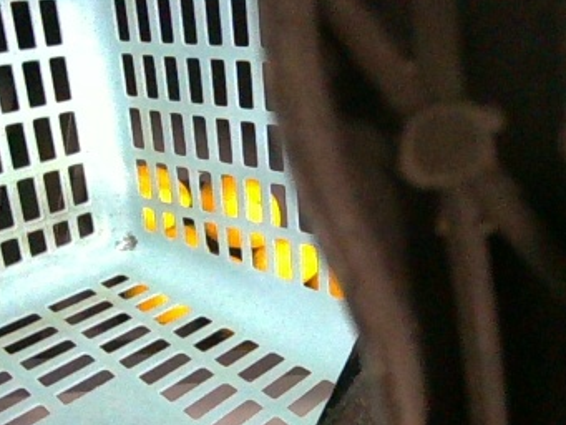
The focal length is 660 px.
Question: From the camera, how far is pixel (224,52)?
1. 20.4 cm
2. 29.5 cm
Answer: 2

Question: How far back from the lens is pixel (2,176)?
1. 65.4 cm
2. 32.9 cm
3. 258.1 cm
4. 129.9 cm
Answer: 2

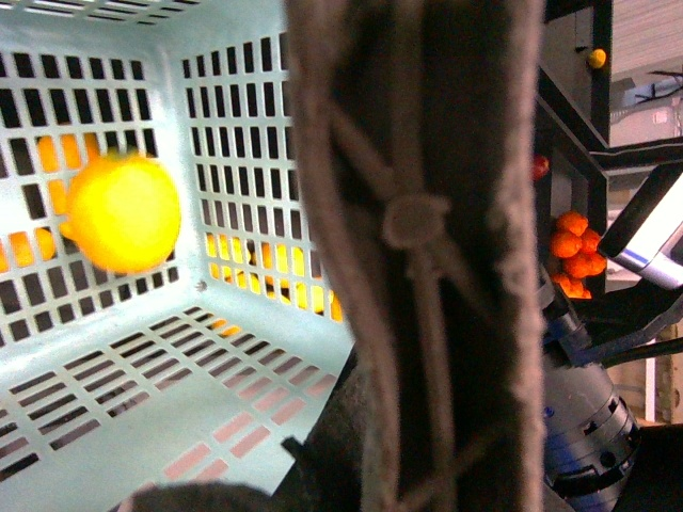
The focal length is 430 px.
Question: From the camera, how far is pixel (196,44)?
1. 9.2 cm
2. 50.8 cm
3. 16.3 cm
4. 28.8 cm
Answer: 4

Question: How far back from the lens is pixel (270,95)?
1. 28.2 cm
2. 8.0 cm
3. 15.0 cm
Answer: 1

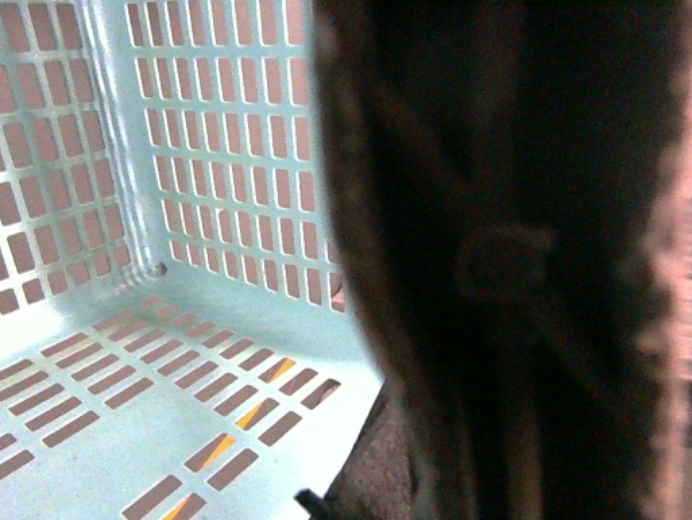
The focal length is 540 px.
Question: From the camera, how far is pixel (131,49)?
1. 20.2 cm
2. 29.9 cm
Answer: 2

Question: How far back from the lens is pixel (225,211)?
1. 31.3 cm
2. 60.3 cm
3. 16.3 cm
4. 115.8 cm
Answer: 1

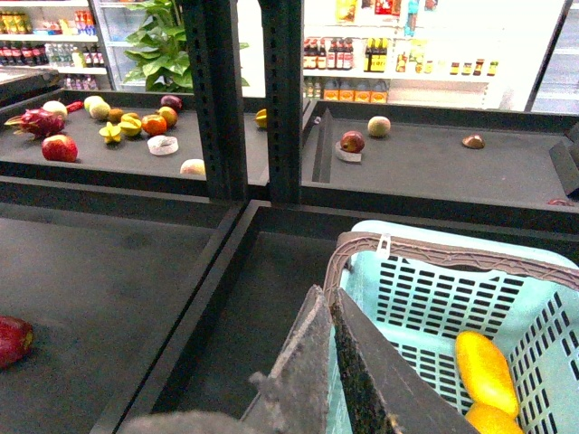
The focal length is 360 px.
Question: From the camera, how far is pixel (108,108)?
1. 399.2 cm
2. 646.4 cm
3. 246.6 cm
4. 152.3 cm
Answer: 4

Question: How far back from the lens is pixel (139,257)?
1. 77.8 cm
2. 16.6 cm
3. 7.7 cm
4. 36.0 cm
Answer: 1

